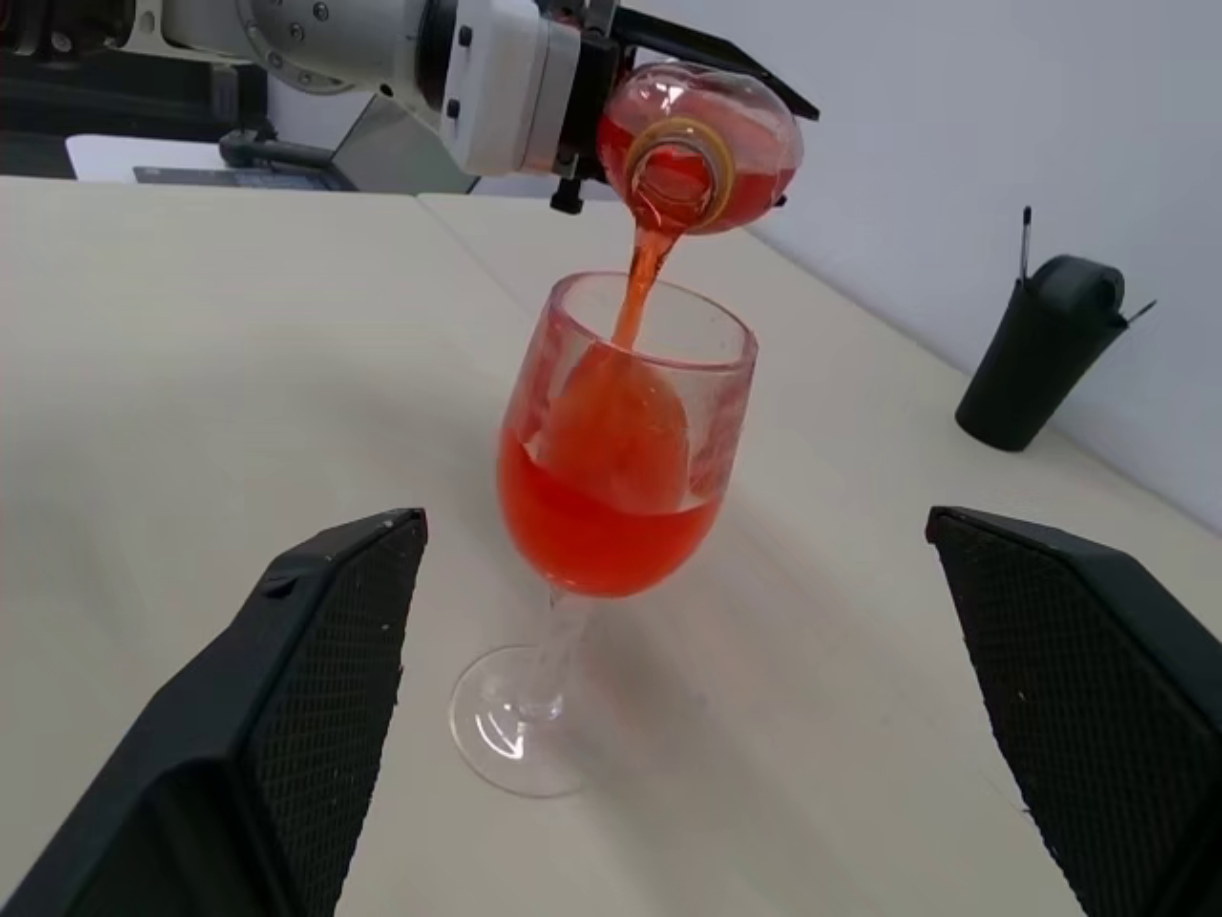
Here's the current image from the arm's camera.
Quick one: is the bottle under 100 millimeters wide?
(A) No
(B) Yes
B
